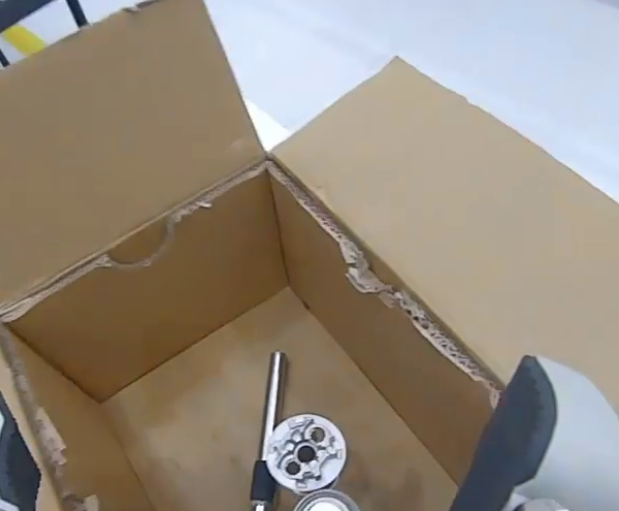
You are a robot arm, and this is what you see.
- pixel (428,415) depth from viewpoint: 0.356 m.
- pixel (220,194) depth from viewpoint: 0.379 m.
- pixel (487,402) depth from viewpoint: 0.271 m.
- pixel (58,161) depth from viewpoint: 0.325 m.
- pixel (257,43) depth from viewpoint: 1.902 m.
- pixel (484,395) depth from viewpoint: 0.270 m.
